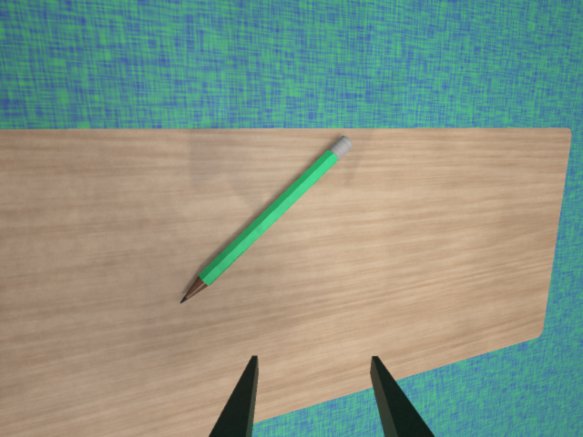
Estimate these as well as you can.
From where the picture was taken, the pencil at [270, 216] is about 0.211 m away.
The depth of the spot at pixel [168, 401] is 0.221 m.
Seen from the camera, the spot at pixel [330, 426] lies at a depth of 0.274 m.
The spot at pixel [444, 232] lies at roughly 0.277 m from the camera.
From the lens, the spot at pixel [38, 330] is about 0.187 m away.
